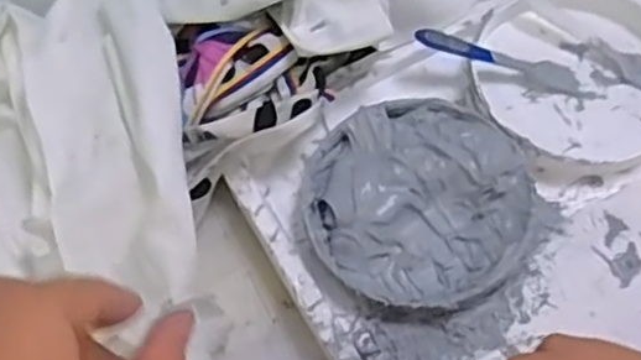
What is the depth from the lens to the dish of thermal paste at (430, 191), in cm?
35.6
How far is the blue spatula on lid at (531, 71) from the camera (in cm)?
38.2
